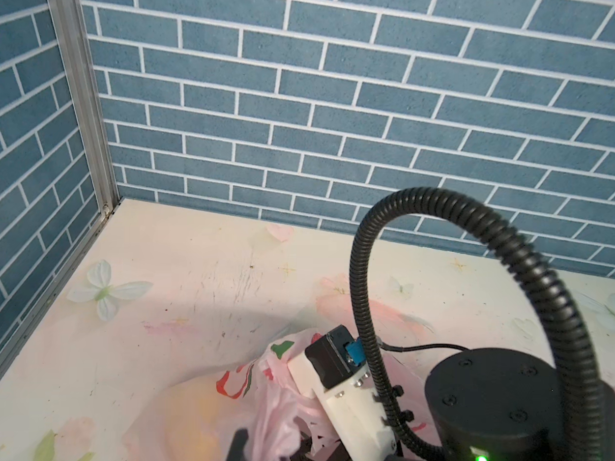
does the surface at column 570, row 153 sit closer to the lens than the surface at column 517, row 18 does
nope

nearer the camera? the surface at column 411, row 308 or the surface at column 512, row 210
the surface at column 411, row 308

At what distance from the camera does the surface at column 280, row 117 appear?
about 56.7 centimeters

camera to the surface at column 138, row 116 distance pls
about 55.6 centimeters

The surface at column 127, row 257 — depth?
about 50.7 centimeters

